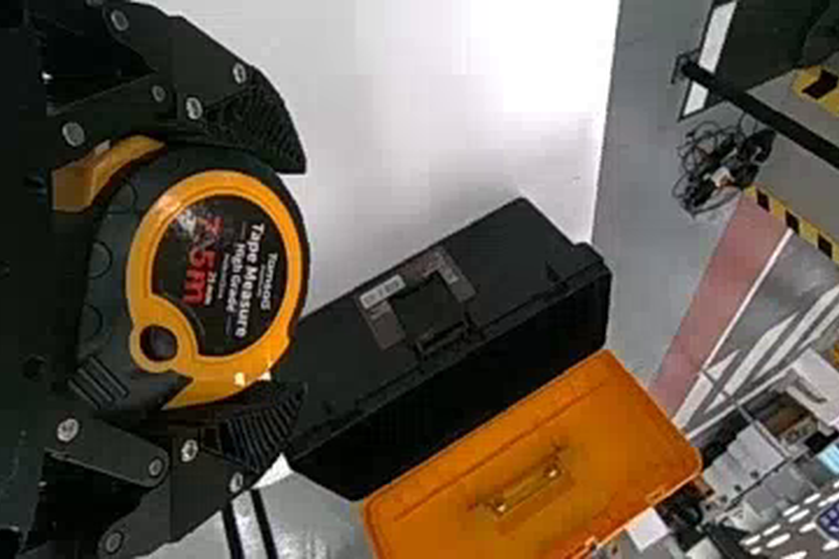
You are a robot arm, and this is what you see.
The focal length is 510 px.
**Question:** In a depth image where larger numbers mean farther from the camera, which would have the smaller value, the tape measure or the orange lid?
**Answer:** The tape measure

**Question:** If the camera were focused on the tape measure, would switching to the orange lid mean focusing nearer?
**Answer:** No

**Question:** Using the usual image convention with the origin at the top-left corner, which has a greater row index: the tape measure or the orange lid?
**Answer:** The orange lid

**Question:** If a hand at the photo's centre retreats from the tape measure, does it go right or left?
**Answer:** Right

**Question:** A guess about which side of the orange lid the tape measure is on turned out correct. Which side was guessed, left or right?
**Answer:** Left

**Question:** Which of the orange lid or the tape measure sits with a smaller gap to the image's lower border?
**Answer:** The orange lid

